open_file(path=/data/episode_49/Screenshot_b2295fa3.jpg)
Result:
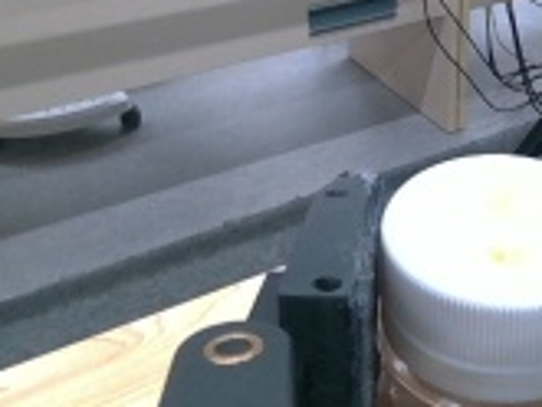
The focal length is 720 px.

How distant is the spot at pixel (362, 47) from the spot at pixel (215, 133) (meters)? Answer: Straight line: 0.53 meters.
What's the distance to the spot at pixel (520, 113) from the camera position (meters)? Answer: It's 1.85 meters away.
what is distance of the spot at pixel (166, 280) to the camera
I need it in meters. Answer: I'd say 1.50 meters.
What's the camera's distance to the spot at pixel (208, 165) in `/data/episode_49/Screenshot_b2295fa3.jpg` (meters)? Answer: 1.82 meters from the camera.
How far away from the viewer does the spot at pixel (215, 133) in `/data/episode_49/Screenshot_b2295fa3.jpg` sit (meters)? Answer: Roughly 1.95 meters.
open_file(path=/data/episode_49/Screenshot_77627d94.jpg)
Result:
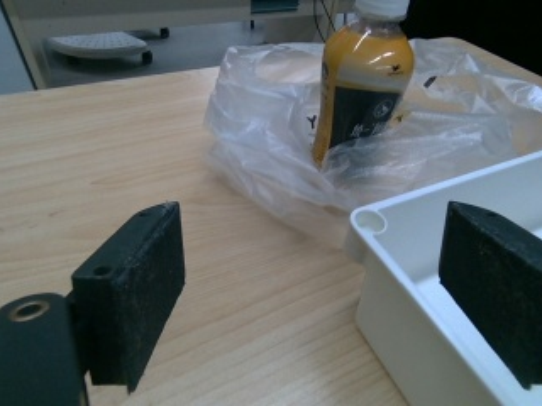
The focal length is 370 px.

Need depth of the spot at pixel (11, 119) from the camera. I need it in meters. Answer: The camera is 0.37 meters from the spot at pixel (11, 119).
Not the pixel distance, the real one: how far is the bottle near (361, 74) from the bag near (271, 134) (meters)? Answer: Just about 0.07 meters.
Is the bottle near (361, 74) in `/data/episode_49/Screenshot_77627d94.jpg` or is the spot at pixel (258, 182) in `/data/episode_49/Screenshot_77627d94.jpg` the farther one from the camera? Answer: The more distant is the spot at pixel (258, 182) in `/data/episode_49/Screenshot_77627d94.jpg`.
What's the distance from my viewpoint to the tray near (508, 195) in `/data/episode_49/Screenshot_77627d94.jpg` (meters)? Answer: About 0.25 meters.
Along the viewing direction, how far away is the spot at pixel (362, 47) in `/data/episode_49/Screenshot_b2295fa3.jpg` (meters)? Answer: Close to 2.13 meters.
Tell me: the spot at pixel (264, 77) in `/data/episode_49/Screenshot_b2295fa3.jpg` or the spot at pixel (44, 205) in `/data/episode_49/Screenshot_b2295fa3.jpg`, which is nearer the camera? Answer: The spot at pixel (44, 205) in `/data/episode_49/Screenshot_b2295fa3.jpg`, I think.
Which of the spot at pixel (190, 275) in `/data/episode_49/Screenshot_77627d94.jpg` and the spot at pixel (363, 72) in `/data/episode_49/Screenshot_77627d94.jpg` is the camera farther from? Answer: The spot at pixel (190, 275) in `/data/episode_49/Screenshot_77627d94.jpg`, I'd say.
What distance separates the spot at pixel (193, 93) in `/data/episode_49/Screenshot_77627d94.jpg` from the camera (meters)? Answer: Roughly 0.43 meters from the viewpoint.
